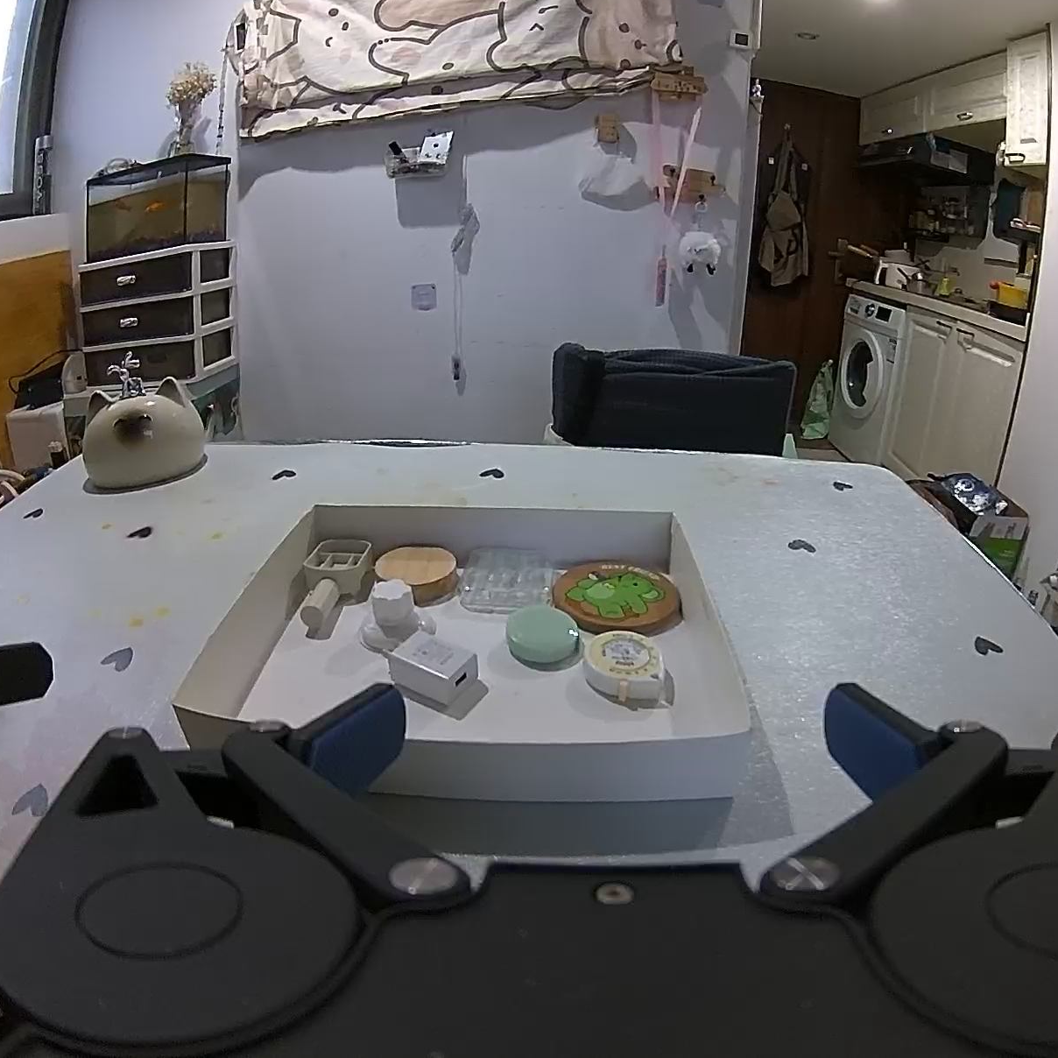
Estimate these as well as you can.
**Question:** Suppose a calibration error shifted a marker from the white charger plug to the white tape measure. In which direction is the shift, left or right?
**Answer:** Right.

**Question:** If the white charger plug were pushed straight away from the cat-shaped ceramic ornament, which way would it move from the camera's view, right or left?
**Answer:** Right.

